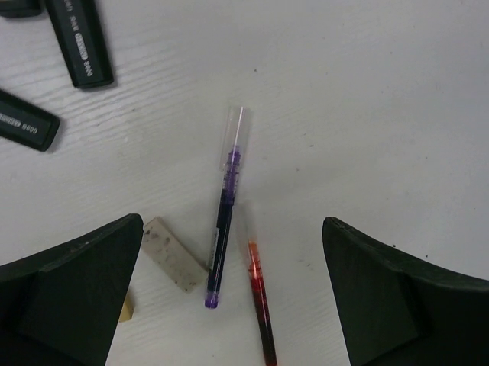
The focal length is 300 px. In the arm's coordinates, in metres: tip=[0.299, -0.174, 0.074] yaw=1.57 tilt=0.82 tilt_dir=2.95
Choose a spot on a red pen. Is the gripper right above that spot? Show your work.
Red pen: at (245, 228)
Where the gripper would land: (217, 205)
Error right in the image ≈ 0.021 m
Error up in the image ≈ -0.018 m
Image right, in the arm's axes = (cos(yaw), sin(yaw)) = (cos(1.57), sin(1.57)) = (0.001, 1.000)
Image up, in the arm's axes = (-sin(yaw), cos(yaw)) = (-1.000, 0.001)
Move = error right · image right + error up · image up = 0.021 · (0.001, 1.000) + (-0.018) · (-1.000, 0.001) = (0.018, 0.021) m
Target = tip + move = (0.299, -0.174) + (0.018, 0.021) = (0.317, -0.153) m
Distance to move = √(0.018² + 0.021²) = 0.028 m
Lined up (within 0.02 m)? 0.028 ≥ 0.02, so no
